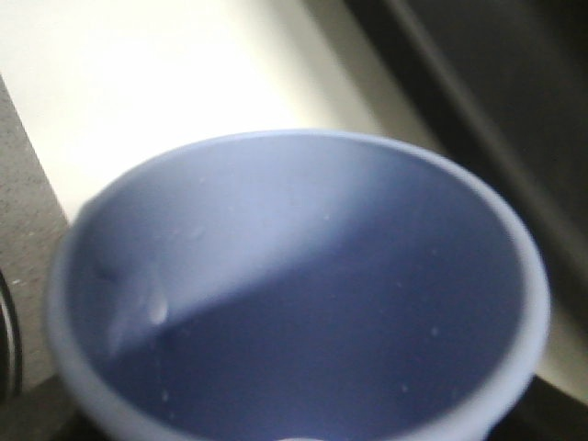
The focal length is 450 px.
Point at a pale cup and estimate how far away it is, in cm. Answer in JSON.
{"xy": [294, 294], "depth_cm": 12.7}
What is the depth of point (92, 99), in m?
0.388
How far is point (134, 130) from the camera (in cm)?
37.5
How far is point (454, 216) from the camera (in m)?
0.095
